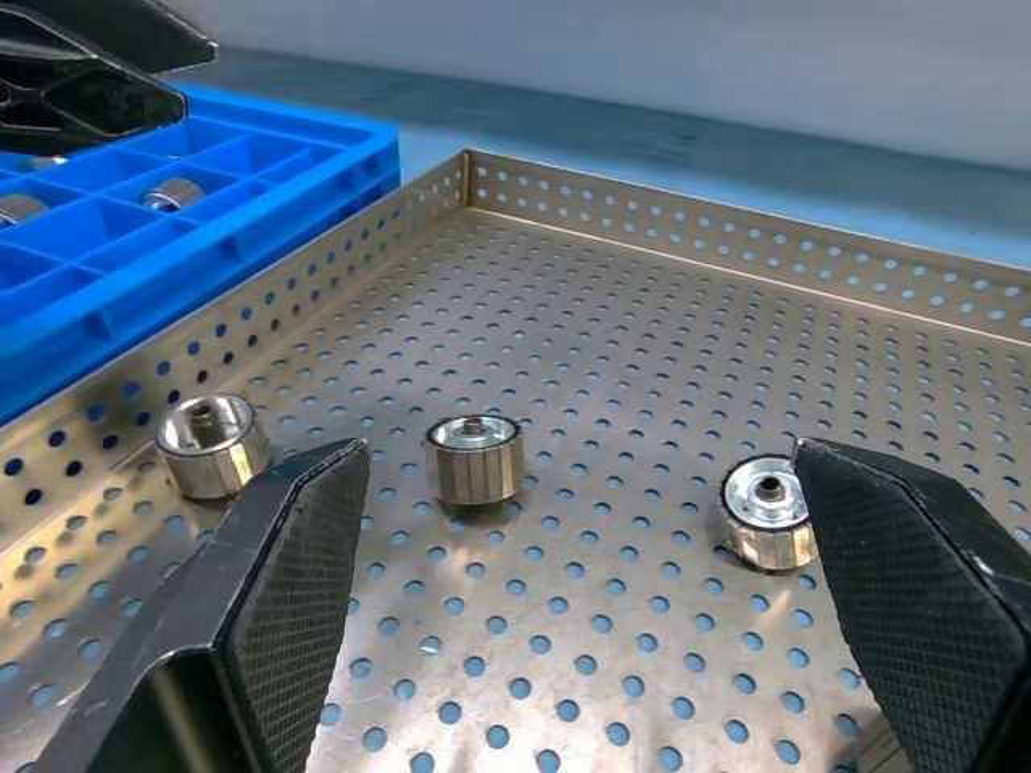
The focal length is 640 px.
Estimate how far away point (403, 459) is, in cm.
25.8
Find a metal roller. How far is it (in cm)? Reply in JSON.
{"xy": [474, 451], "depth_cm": 22.1}
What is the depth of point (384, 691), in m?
0.186
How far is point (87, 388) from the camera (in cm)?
22.8
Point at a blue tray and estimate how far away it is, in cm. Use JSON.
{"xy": [237, 144], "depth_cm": 41.2}
